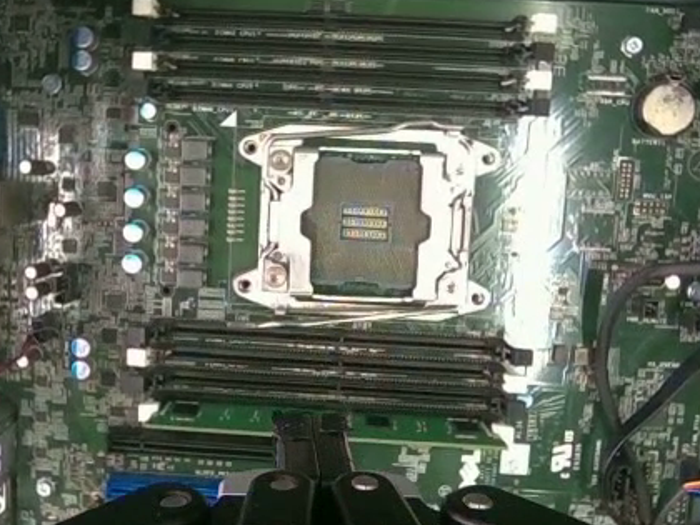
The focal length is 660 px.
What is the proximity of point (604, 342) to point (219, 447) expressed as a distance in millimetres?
160

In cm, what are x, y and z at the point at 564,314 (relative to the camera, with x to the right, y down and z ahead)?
(8.6, 2.1, 27.6)

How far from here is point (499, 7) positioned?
256 millimetres

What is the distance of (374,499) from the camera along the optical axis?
0.357ft

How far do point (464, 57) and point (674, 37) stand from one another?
0.272 ft

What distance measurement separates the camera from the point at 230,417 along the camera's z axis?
270 mm

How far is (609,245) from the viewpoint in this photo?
0.274 meters

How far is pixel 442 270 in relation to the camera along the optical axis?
268mm

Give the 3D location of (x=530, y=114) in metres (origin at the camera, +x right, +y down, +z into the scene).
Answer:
(0.068, -0.057, 0.255)

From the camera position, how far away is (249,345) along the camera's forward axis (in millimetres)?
271

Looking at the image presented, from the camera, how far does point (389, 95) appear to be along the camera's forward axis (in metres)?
0.259

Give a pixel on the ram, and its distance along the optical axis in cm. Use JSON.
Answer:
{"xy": [252, 417], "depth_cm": 27.2}

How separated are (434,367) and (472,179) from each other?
0.078 metres

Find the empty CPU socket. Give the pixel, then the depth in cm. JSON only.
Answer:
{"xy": [359, 225], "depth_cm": 26.5}

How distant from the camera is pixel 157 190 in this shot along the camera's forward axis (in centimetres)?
26.1

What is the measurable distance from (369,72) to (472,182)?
0.195 feet
